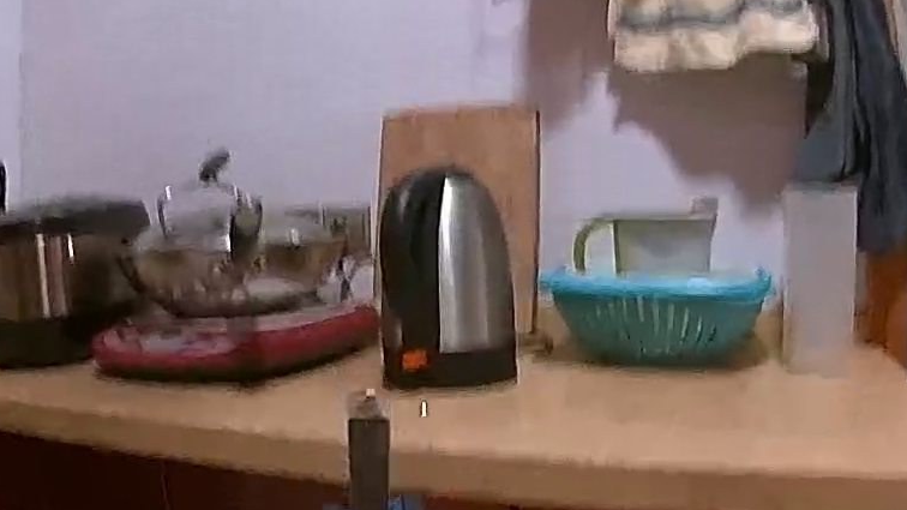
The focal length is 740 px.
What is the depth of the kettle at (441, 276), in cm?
78.0
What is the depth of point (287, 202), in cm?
125.0
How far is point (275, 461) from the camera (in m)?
0.64
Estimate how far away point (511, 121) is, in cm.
104.4
